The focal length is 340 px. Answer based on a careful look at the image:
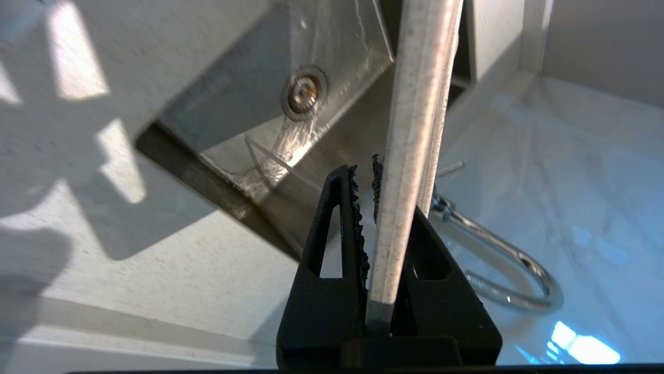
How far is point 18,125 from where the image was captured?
9.34 inches

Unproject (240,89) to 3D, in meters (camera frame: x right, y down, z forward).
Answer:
(-0.158, -0.171, 0.582)

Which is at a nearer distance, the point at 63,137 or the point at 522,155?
the point at 63,137

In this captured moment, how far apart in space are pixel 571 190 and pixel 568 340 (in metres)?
0.27

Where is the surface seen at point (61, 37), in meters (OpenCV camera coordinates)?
(-0.187, -0.104, 0.229)

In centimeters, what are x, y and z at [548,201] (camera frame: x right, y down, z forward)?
(40.7, 2.5, 62.2)

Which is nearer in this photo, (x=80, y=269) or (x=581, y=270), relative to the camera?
(x=80, y=269)

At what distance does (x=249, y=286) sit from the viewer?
1.688 ft

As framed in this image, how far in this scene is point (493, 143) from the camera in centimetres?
72.1

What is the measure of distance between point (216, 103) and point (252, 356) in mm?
426

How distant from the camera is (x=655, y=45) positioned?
1.876 ft

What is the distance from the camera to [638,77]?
0.62m

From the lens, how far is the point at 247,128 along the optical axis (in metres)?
0.63

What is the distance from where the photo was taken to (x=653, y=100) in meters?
0.63

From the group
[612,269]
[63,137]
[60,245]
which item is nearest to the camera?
[63,137]

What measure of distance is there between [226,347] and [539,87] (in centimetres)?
82.4

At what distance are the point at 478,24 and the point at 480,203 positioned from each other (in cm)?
33.1

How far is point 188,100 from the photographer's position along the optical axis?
0.52 meters

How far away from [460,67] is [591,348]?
53.2cm

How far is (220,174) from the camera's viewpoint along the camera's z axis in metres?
0.63

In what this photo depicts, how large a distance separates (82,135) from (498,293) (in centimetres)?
47.3

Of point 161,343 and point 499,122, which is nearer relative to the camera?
point 161,343

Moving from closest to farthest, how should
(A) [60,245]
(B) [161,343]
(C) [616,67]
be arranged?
1. (A) [60,245]
2. (B) [161,343]
3. (C) [616,67]
